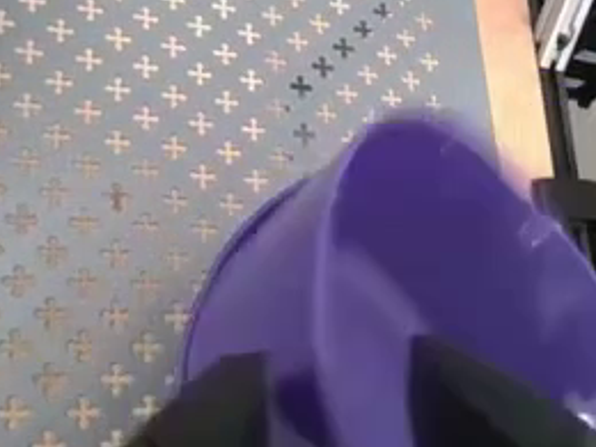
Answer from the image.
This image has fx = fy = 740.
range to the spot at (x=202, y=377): 91 millimetres.
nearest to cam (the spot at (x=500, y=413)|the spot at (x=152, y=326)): The spot at (x=500, y=413).
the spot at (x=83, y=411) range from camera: 295 millimetres.
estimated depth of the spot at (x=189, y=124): 352 millimetres.
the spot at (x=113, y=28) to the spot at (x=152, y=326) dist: 144 millimetres.
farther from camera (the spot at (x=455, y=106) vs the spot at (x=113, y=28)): The spot at (x=455, y=106).
